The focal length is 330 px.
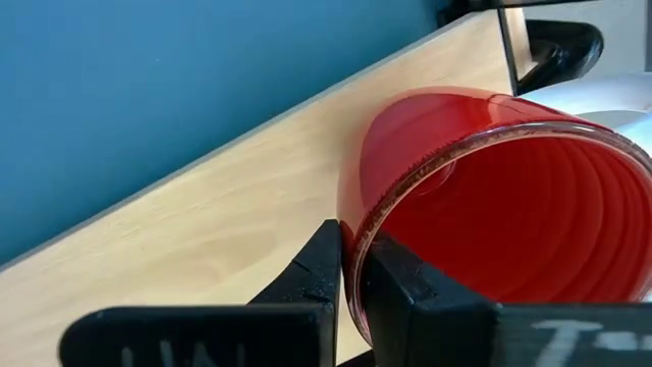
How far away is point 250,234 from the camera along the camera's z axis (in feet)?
0.666

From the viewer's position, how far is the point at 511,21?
0.206 meters

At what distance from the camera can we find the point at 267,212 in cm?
19.9

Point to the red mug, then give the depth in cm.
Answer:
(479,204), 15.2 cm

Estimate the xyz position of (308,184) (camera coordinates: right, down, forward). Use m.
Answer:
(-0.011, 0.000, 0.196)

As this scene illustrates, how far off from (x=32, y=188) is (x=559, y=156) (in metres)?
0.289

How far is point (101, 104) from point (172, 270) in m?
0.110

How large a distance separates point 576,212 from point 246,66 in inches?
7.28

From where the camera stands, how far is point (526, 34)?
0.214m

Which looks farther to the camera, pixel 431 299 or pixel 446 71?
pixel 446 71

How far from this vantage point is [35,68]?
0.610 feet

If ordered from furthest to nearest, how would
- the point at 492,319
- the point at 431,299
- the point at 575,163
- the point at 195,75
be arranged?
1. the point at 195,75
2. the point at 575,163
3. the point at 431,299
4. the point at 492,319

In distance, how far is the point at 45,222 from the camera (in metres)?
0.221

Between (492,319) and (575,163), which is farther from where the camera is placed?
(575,163)

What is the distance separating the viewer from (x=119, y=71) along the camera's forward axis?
19.4 centimetres

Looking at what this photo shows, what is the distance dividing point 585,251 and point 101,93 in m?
0.253

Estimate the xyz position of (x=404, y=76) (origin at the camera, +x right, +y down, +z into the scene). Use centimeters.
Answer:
(4.3, -5.8, 18.0)

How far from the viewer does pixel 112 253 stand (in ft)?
0.631
